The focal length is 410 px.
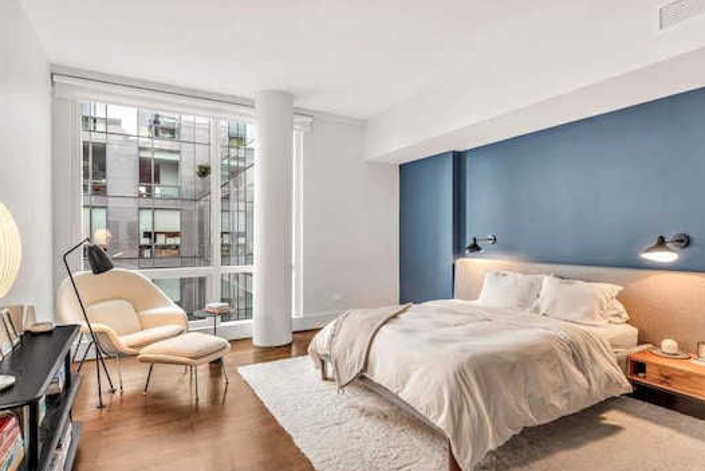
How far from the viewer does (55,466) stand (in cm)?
189

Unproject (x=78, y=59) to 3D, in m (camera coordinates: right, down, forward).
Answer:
(-2.60, -1.67, 4.00)

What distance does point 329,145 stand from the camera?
5.56 m

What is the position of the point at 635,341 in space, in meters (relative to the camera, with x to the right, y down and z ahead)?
(2.21, 0.83, 3.08)

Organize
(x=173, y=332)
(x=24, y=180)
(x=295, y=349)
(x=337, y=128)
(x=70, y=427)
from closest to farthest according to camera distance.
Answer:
(x=70, y=427), (x=24, y=180), (x=173, y=332), (x=295, y=349), (x=337, y=128)

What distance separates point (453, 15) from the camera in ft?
10.0

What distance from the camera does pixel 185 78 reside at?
14.5 feet

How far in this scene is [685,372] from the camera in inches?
101

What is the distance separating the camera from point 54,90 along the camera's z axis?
4114 mm

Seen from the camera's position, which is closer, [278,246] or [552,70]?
[552,70]

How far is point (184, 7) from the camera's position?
10.0 ft

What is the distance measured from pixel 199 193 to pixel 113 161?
0.94 meters

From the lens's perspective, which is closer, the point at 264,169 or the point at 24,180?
the point at 24,180

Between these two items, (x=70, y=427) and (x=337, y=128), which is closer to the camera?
(x=70, y=427)

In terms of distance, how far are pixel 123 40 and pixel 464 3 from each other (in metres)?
2.85

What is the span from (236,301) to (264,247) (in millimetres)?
1022

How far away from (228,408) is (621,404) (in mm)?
2931

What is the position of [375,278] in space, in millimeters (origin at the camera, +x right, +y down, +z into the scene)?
(347, 623, 5877)

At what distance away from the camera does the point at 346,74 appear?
4208 millimetres

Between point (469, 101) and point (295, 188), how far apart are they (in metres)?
2.52

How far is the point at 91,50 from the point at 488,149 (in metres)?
4.15

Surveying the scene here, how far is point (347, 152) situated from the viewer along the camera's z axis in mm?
5699

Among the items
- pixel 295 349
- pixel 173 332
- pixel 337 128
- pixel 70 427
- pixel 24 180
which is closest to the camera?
pixel 70 427
